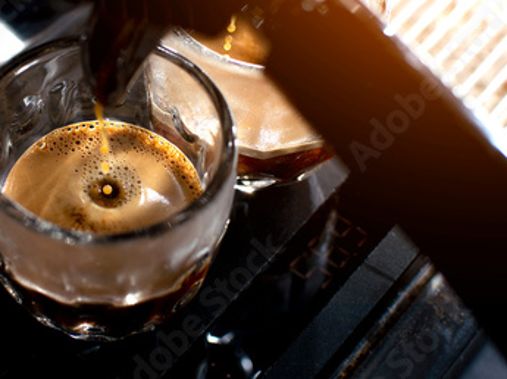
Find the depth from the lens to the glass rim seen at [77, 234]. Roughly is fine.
Approximately 0.24m.

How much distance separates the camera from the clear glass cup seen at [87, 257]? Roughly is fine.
Approximately 0.24m.

